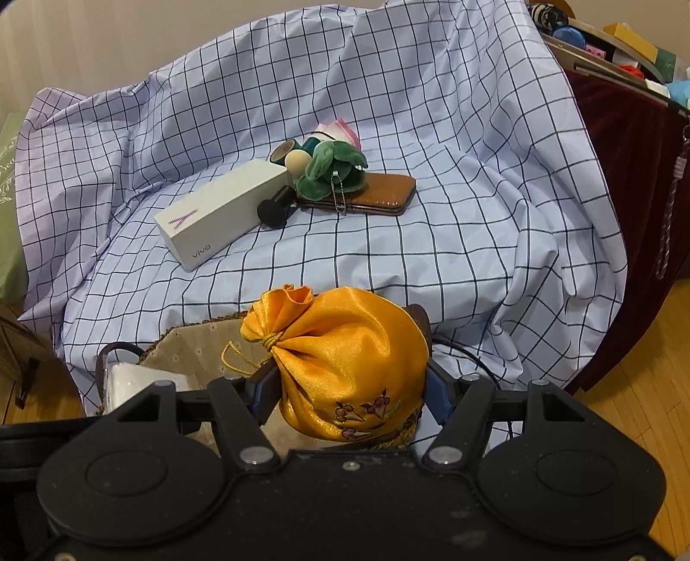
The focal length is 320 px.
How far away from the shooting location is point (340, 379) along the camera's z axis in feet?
0.362

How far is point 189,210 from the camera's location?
0.360 meters

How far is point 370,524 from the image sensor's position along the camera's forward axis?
4.0 cm

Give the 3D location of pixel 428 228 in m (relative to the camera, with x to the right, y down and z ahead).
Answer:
(0.082, -0.061, 0.346)

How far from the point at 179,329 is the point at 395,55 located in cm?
53.8

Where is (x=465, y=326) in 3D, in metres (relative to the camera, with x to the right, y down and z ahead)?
(0.117, 0.044, 0.322)

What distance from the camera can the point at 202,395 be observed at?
84mm

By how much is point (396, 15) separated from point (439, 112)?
0.649ft

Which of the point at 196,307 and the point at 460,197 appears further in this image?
the point at 460,197

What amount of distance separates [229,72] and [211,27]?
0.126 meters

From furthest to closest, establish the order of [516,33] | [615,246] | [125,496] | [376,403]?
[516,33]
[615,246]
[376,403]
[125,496]

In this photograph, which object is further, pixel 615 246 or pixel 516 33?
pixel 516 33

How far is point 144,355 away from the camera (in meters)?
0.258

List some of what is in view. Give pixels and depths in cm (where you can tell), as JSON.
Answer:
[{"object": "orange satin drawstring pouch", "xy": [345, 362], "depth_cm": 11.1}, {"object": "dark red draped shelf", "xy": [625, 172]}]

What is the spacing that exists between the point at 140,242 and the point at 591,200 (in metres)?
0.605

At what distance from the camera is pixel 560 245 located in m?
0.297

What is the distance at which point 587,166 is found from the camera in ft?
0.809

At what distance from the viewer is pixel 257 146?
1.915 ft
